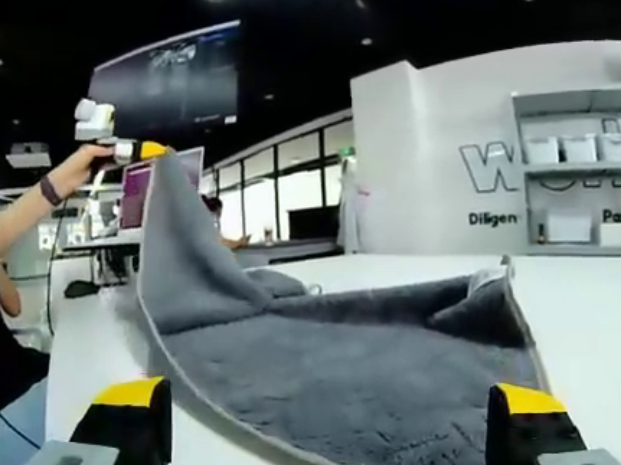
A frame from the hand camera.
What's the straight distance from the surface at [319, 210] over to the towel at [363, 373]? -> Around 3.80 m
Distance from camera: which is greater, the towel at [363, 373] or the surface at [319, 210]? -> The surface at [319, 210]
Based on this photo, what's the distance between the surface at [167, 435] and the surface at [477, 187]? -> Around 2.92 m
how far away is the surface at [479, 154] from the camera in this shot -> Around 2.46 m
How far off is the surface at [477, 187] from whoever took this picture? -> Around 2.49 m
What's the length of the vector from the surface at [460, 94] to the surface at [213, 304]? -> Around 3.05 m
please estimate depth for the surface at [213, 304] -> Around 0.36 m
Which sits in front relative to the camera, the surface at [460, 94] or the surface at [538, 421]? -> The surface at [538, 421]
